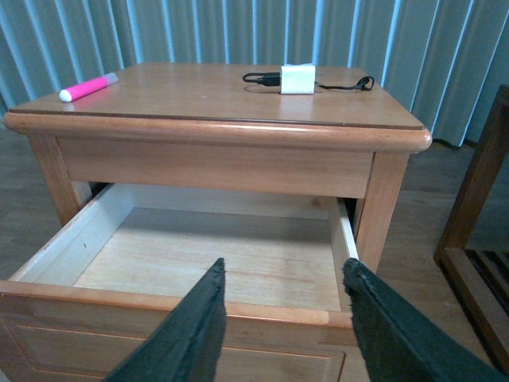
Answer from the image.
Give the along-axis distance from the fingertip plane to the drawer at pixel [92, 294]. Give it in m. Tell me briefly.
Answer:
About 0.107 meters.
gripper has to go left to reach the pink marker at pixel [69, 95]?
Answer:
yes
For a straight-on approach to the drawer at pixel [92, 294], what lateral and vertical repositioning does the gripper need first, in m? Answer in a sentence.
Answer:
The move is 0.142 meters left and 0.131 meters down.
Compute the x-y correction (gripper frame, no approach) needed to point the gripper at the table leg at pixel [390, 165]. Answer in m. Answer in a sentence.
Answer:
In the gripper's own frame, pointing the fingers straight at the table leg at pixel [390, 165] calls for a shift of 0.145 meters right and 0.081 meters down.
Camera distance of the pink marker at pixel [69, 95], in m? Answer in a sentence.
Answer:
It's roughly 0.403 meters from the lens.
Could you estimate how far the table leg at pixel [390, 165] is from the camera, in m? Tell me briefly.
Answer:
0.360 meters.
